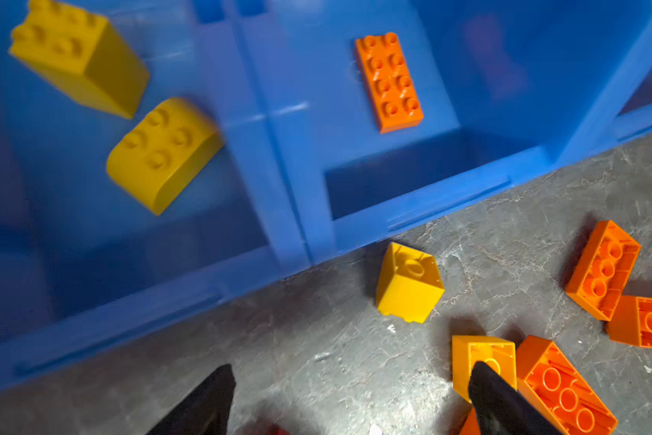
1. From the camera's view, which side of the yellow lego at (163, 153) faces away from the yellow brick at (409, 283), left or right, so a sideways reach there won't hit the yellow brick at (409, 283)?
left
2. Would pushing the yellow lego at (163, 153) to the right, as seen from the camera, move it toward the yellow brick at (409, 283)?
yes
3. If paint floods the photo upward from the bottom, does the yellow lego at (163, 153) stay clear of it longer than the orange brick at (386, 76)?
no
